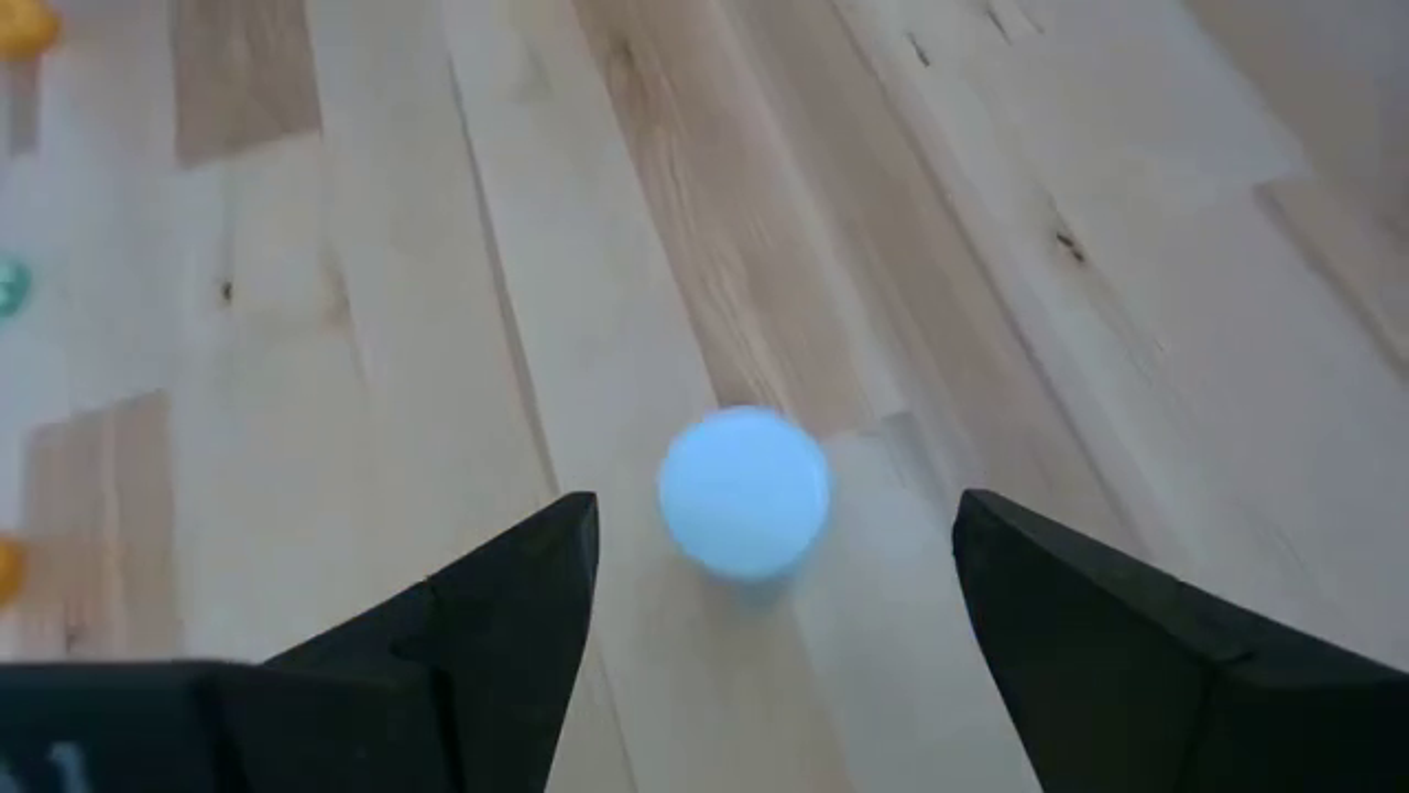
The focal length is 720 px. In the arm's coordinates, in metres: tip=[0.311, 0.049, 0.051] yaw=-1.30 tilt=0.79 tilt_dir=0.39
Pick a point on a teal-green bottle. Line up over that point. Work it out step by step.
Teal-green bottle: pixel (12, 285)
Going straight down, the gripper lands at: (783, 520)
Offset right in the image ~ -0.220 m
Offset up in the image ~ 0.085 m
Image right, in the arm's axes = (cos(yaw), sin(yaw)) = (cos(-1.30), sin(-1.30)) = (0.267, -0.964)
Image up, in the arm's axes = (-sin(yaw), cos(yaw)) = (0.964, 0.267)
Move = offset right * image right + offset up * image up = -0.220 * (0.267, -0.964) + 0.085 * (0.964, 0.267) = (0.023, 0.235) m
Target = tip + move = (0.311, 0.049) + (0.023, 0.235) = (0.334, 0.284) m
Distance to move = sqrt(0.023**2 + 0.235**2) = 0.236 m
Lined up to begin with (within 0.02 m)? 0.236 >= 0.02, so no
